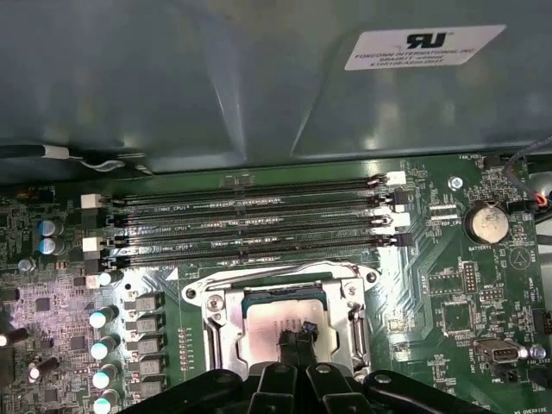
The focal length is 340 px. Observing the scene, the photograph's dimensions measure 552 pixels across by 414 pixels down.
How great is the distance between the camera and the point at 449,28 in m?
0.068

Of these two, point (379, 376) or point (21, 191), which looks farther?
point (21, 191)

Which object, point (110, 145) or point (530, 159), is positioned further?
point (530, 159)

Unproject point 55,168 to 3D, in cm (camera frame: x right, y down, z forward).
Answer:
(-10.1, -2.0, 15.6)

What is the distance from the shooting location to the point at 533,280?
0.189 metres

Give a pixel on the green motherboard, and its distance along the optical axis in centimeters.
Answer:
(448, 285), 18.6 centimeters

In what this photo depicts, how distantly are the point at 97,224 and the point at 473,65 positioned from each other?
0.161 m

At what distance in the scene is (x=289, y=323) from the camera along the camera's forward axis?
172mm

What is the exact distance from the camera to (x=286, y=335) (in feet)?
0.556

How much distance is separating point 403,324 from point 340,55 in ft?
0.502

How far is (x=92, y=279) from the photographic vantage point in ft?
0.576

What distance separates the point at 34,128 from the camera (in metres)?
0.113

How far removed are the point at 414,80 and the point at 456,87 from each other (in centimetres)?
1.6

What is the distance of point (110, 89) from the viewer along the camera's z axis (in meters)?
0.089

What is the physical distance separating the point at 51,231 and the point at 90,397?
0.284 feet

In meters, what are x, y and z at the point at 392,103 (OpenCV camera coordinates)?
(0.038, -0.035, 0.109)

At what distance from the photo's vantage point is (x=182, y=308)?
17.8cm

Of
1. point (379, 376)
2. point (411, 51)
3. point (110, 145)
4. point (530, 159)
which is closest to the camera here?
point (411, 51)

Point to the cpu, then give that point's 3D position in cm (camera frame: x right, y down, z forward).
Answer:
(285, 323), at (0.5, 5.7, 17.2)
